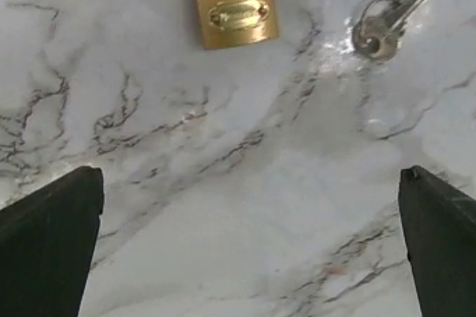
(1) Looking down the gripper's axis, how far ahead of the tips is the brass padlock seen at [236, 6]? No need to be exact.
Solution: 8 centimeters
